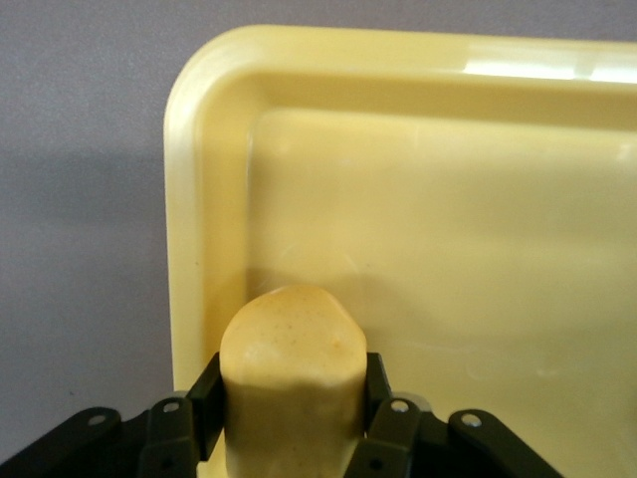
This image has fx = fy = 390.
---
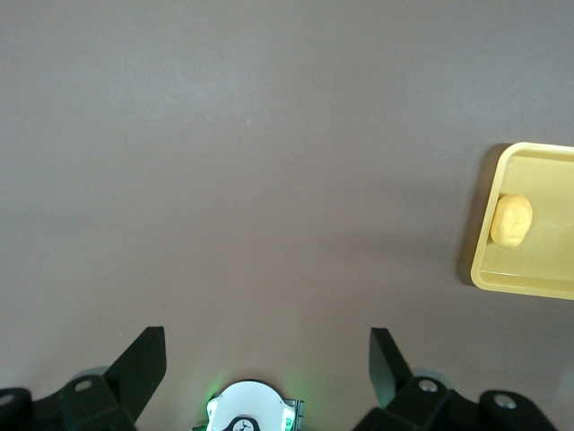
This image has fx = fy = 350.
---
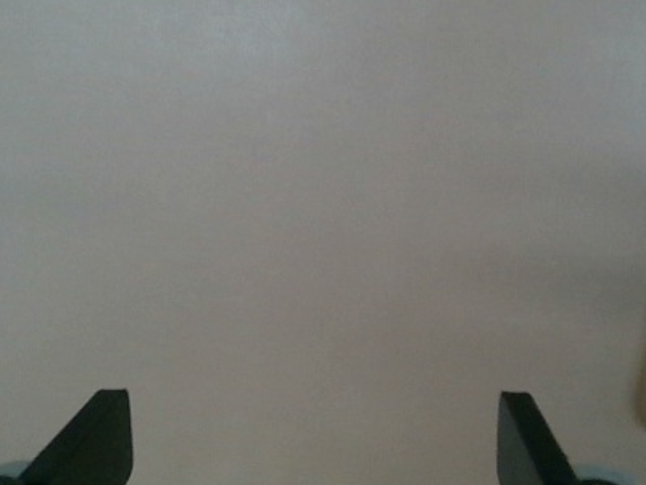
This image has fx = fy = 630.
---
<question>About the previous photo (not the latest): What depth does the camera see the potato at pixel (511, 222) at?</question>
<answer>23.0 inches or so.</answer>
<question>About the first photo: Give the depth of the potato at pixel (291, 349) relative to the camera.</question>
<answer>5.1 inches.</answer>
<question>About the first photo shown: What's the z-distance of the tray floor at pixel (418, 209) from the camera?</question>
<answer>6.3 inches, roughly.</answer>
